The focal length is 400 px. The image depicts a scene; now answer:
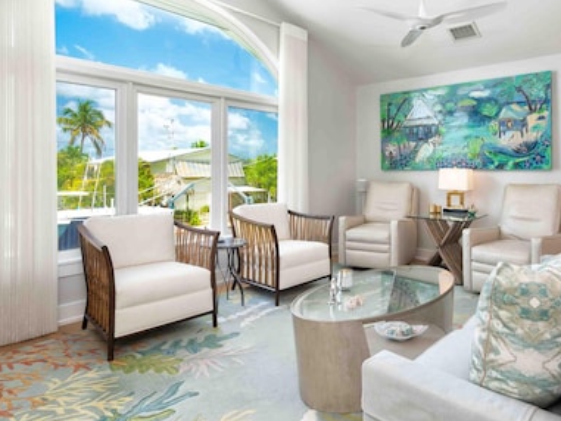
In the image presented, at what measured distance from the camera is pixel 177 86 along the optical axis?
12.8 feet

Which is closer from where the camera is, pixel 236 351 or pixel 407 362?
pixel 407 362

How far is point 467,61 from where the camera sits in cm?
412

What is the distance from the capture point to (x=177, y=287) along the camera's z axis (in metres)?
2.88

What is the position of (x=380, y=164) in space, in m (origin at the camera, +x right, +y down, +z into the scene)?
(1.39, -0.64, 5.24)

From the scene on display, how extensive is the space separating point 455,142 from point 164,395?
3816 millimetres

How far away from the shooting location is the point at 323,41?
4.76 metres

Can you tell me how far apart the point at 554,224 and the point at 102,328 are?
3.79 meters

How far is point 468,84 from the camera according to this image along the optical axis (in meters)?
4.21

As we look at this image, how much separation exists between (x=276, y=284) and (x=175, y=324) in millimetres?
799

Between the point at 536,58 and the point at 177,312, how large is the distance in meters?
4.17

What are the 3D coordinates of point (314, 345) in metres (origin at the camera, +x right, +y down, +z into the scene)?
(0.18, 0.63, 1.97)

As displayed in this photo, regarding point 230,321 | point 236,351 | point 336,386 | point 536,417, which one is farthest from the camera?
point 230,321

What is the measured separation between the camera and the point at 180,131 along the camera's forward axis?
4.02 metres

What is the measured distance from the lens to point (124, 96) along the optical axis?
3644 millimetres

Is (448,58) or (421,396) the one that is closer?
(421,396)

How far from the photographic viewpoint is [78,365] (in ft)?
8.80

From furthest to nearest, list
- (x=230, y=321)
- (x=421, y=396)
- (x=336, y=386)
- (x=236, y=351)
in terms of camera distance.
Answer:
(x=230, y=321) → (x=236, y=351) → (x=336, y=386) → (x=421, y=396)

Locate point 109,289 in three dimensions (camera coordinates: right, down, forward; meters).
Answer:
(-0.97, 0.45, 2.63)

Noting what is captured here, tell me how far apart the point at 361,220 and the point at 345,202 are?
74 cm

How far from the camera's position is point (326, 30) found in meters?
4.48

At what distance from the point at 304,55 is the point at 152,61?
1684mm
